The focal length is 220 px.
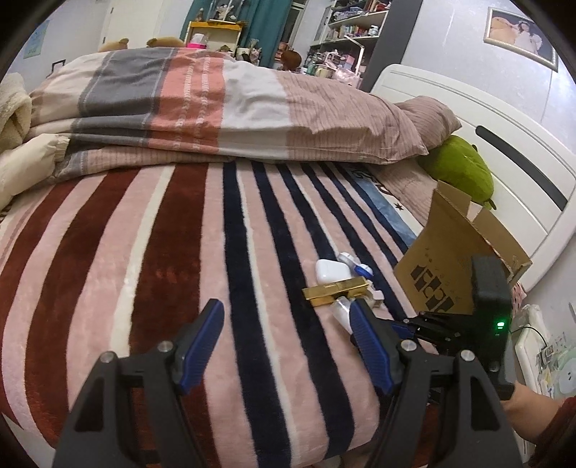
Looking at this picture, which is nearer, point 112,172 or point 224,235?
point 224,235

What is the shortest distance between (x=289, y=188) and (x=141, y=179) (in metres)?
0.310

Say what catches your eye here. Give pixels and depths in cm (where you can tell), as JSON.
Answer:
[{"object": "green plush", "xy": [461, 169], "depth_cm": 56.2}, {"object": "white headboard", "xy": [504, 137]}, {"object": "folded duvet", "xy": [216, 101], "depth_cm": 40.7}]

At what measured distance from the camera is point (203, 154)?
432 mm

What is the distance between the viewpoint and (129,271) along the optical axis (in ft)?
0.688

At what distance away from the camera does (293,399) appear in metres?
0.169

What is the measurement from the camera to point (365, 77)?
3.792 feet

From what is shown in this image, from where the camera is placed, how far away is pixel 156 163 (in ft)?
1.265

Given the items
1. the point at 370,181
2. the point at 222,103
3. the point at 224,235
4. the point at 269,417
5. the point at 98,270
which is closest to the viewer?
the point at 269,417

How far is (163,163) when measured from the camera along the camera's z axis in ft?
1.302

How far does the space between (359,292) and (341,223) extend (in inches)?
6.82

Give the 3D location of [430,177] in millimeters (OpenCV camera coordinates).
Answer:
(539, -248, 673)

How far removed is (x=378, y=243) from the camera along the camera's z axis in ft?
1.308

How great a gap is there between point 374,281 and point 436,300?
0.338ft

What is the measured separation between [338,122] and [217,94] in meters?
0.308

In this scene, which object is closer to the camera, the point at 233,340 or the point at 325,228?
the point at 233,340

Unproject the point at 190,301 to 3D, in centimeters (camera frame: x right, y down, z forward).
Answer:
(-10.2, 6.1, 21.3)

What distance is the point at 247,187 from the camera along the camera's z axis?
422 millimetres
